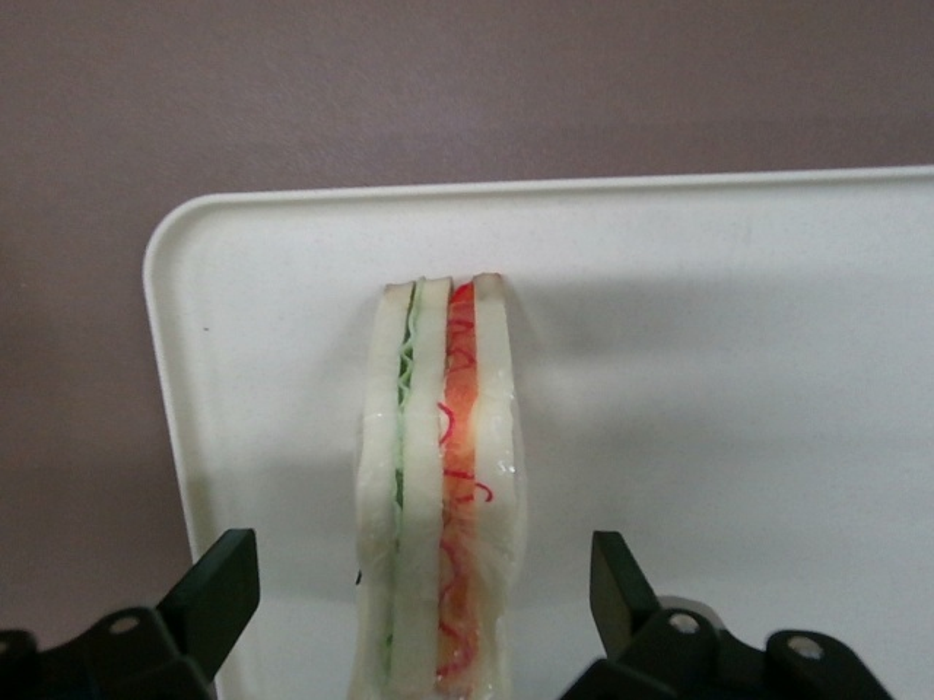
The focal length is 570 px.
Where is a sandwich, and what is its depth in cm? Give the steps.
Position in the image: (440, 483)
Endpoints: (356, 484), (525, 490)
Apparent size = √((525 − 356)² + (490 − 484)²) = 169 px
Actual size ≈ 5.0 cm
Depth = focal length × actual size / apparent size = 570 × 5.0 / 169 = 16.9 cm
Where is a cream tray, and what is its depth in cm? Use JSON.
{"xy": [730, 366], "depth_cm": 22.7}
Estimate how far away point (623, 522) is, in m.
0.24
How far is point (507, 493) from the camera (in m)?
0.17
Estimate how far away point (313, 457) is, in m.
0.24
